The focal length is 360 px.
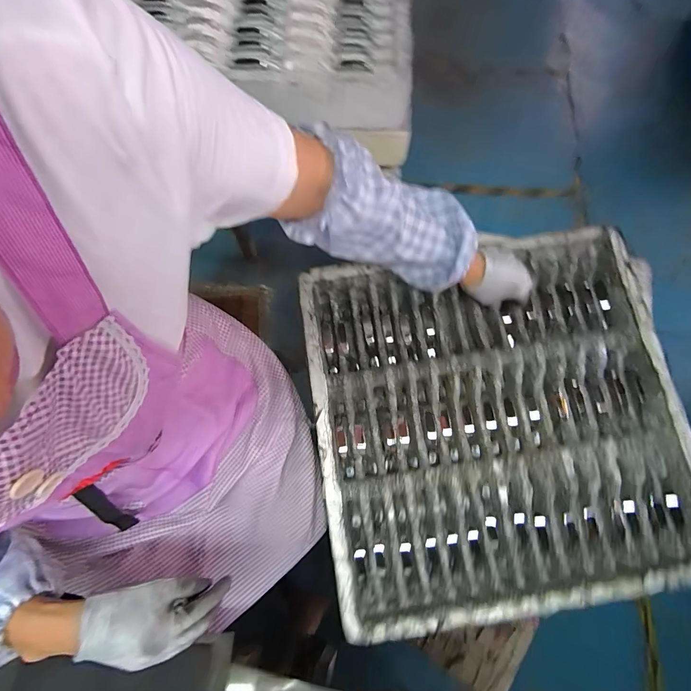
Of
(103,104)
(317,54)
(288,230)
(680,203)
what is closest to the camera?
(103,104)

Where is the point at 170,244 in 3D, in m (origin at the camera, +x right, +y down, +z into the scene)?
(-0.115, -0.065, 0.245)

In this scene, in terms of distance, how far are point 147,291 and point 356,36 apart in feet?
2.188

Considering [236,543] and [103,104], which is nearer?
[103,104]

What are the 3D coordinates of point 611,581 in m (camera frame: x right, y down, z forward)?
(0.361, 0.322, 0.445)

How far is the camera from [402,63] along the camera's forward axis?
2.052 ft

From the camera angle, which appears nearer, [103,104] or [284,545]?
[103,104]

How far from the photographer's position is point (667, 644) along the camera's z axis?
93.5cm

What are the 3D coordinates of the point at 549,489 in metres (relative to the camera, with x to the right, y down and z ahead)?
(0.300, 0.213, 0.496)

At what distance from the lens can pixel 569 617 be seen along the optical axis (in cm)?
108.5

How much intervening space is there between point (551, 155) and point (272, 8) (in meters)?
1.872

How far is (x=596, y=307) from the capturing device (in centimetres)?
59.2

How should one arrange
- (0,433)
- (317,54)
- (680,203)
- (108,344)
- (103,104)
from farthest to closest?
(680,203), (317,54), (108,344), (0,433), (103,104)

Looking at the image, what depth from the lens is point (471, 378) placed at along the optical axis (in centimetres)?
56.5

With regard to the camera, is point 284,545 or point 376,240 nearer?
point 376,240

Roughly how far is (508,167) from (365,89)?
6.082 ft

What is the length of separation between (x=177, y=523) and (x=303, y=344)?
0.880 m

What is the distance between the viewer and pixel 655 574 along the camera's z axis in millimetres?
445

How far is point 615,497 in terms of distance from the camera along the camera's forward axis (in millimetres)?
517

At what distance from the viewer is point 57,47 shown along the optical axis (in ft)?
0.519

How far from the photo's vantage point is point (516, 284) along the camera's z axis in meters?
0.518

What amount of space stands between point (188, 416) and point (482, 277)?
44.6 cm

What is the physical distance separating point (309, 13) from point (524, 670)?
66.09 inches
